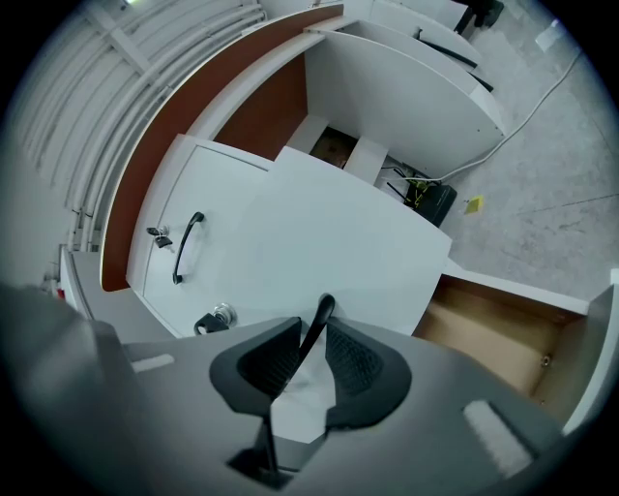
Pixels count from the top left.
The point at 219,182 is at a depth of 18.1 centimetres.
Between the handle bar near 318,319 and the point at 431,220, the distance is 59.2 centimetres.
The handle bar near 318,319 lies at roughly 10.3 centimetres from the camera.
